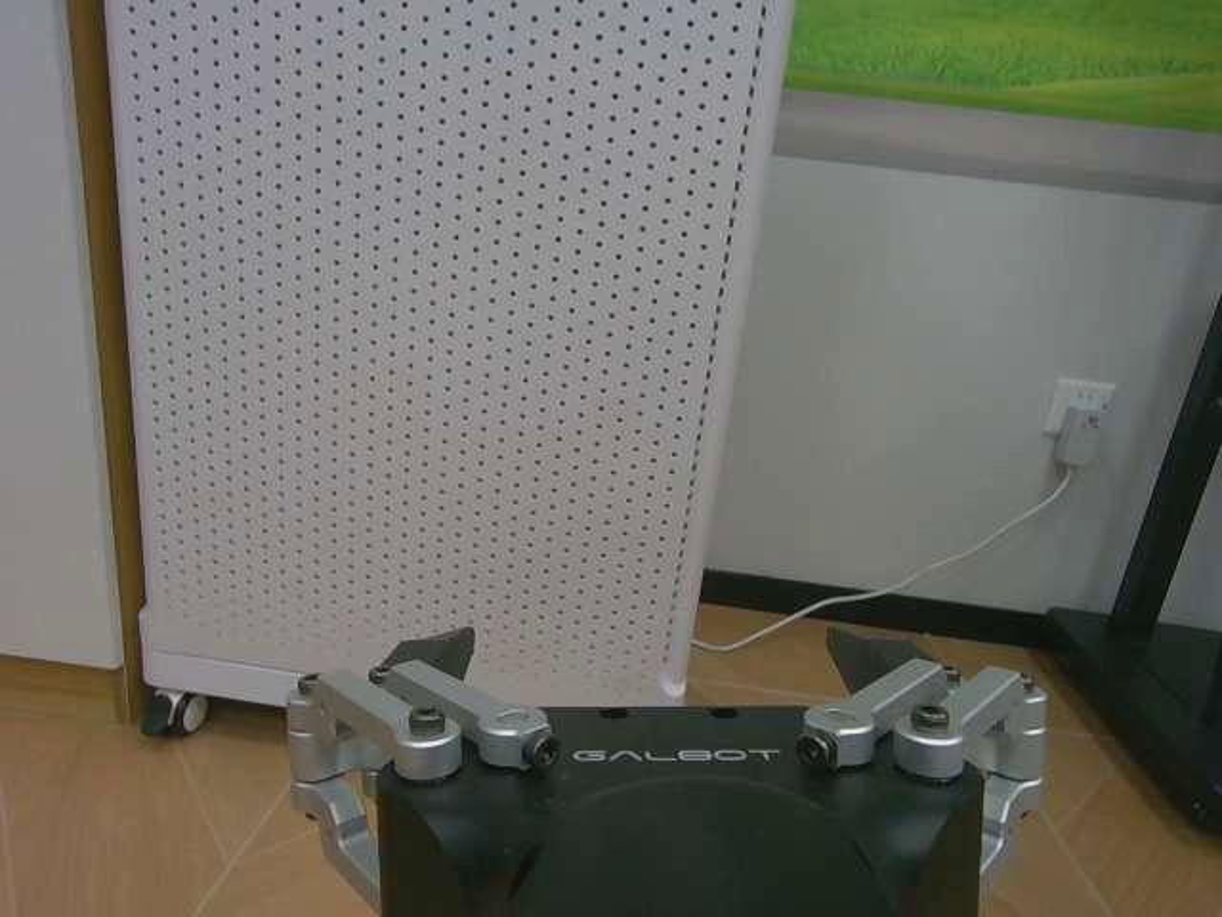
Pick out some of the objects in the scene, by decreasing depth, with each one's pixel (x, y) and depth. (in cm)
white wall socket: [1068, 392], 109.3 cm
white power adapter: [1077, 442], 108.3 cm
green grass picture: [1129, 62], 97.5 cm
black metal stand: [1159, 686], 95.9 cm
white perforated pegboard stand: [436, 306], 64.0 cm

